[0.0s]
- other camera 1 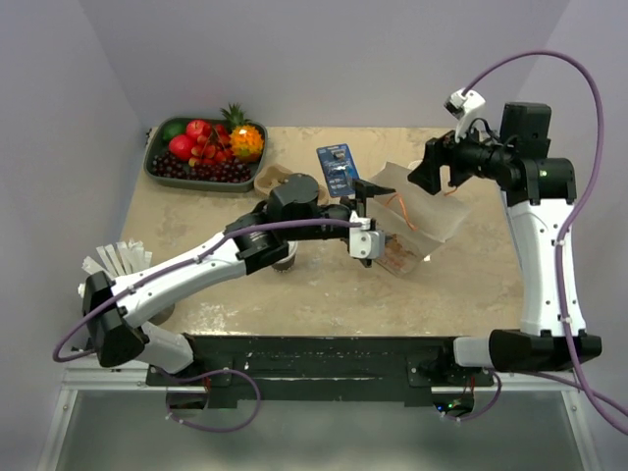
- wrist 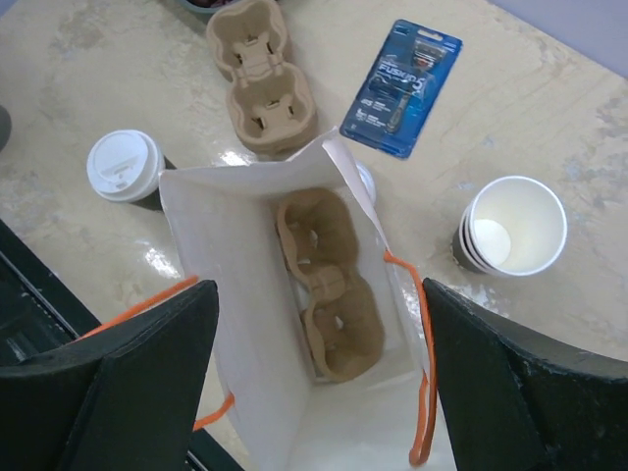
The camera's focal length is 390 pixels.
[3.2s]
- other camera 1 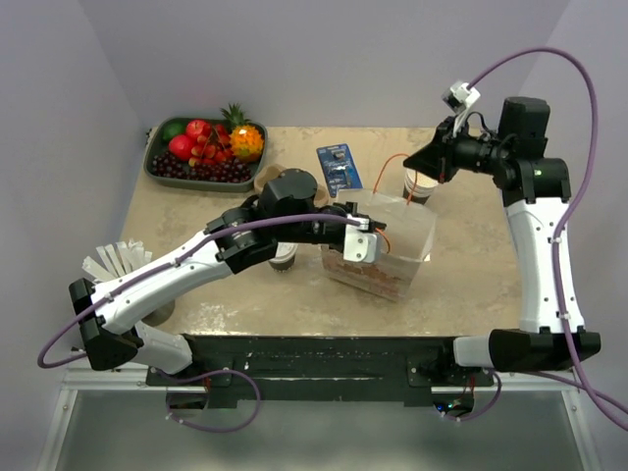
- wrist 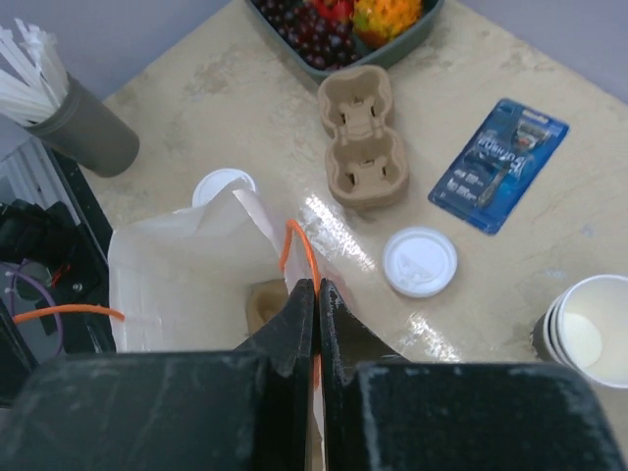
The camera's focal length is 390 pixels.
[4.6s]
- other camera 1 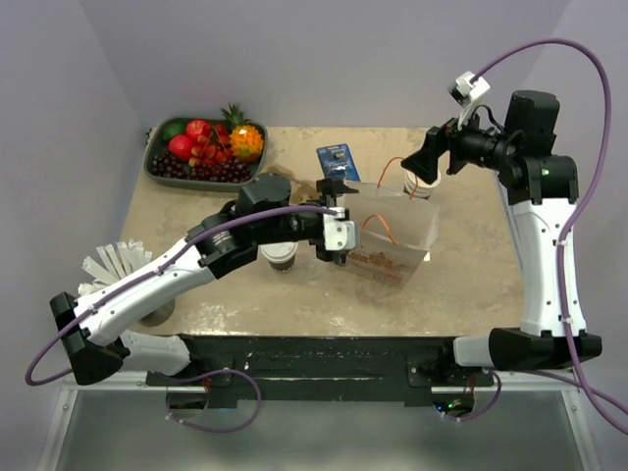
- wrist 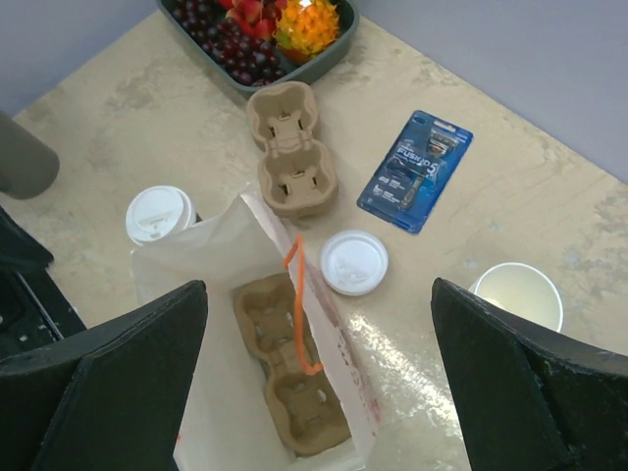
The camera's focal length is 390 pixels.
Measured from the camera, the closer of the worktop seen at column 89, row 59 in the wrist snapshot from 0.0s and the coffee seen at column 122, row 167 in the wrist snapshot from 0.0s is the coffee.
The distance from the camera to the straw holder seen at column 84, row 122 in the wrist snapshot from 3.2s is 60 cm.
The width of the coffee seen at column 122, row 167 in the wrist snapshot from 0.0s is 9 cm.
